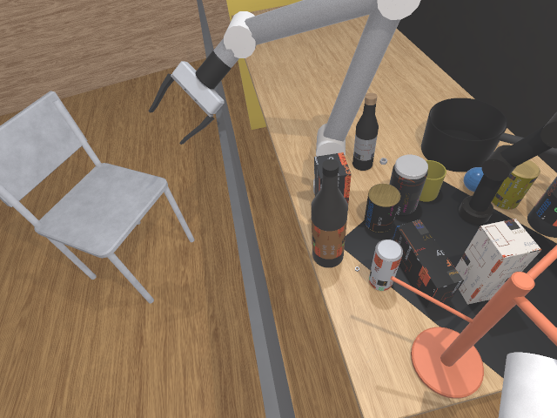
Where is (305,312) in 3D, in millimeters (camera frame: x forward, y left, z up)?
(1550, -126, -473)

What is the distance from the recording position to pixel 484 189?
0.782 metres

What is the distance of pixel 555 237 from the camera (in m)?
0.806

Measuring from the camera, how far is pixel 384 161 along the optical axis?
1013 millimetres

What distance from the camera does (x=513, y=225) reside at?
0.618m

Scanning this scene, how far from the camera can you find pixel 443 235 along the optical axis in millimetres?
840

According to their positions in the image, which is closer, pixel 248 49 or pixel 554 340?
pixel 554 340

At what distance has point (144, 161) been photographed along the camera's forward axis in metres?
2.355

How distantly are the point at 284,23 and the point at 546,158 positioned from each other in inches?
40.23

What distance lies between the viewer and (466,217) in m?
0.848

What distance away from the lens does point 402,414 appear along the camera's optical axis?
2.002ft

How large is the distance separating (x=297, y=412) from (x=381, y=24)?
4.315ft

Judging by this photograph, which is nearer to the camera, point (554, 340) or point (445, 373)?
point (554, 340)

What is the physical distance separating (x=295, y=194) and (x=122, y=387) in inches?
45.17

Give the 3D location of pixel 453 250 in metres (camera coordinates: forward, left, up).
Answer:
(0.811, -0.421, -0.099)

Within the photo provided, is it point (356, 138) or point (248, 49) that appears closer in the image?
point (248, 49)

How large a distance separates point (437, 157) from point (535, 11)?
58.8 centimetres
